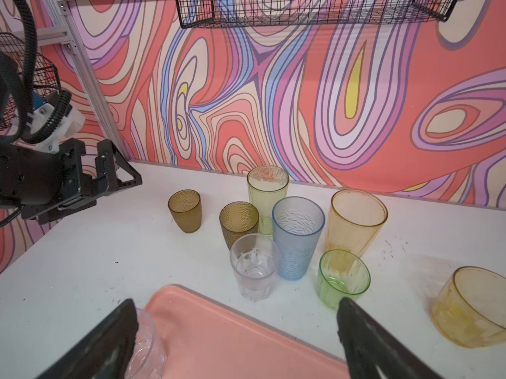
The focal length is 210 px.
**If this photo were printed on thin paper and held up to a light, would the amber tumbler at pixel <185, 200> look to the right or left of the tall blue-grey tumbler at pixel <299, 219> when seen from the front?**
left

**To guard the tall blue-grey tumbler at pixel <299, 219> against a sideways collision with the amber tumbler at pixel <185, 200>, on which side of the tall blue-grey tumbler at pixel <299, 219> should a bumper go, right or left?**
left

